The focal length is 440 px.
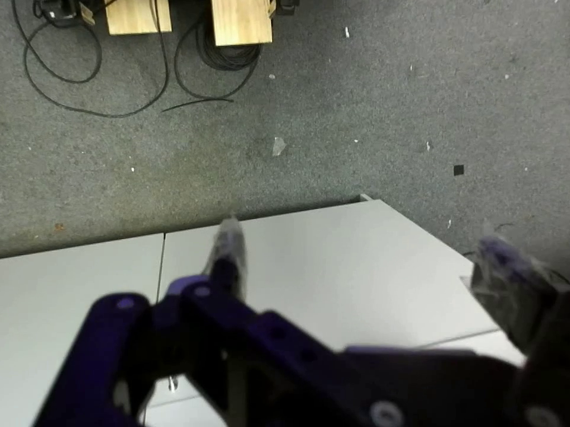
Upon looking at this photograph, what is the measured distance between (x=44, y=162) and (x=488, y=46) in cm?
121.3

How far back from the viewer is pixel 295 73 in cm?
112.6

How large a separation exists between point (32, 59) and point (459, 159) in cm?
115.9

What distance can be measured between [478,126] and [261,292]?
2.863 feet

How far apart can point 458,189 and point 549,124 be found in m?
0.327

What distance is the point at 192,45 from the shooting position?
3.491 feet

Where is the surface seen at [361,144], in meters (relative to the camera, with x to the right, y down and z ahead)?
(0.210, -0.192, 1.216)

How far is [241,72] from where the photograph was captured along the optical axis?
110.2 centimetres

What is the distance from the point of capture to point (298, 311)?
0.700 metres

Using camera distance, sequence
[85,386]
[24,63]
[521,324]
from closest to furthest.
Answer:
[85,386]
[521,324]
[24,63]

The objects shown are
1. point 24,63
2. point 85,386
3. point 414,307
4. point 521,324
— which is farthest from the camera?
point 24,63

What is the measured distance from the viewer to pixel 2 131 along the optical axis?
3.401 feet

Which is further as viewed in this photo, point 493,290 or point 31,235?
point 31,235

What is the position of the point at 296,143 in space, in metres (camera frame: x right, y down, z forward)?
(0.030, -0.189, 1.180)

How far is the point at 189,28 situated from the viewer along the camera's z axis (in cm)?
105.2

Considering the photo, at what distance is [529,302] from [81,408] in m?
0.120

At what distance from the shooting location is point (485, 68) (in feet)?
4.026

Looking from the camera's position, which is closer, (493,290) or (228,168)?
(493,290)

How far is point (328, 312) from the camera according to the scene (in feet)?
2.266

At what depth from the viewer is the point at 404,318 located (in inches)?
25.85

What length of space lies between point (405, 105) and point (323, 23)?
0.315 m

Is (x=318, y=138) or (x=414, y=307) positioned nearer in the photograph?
(x=414, y=307)

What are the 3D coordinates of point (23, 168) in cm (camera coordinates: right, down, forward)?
(-65.5, -11.4, 106.5)
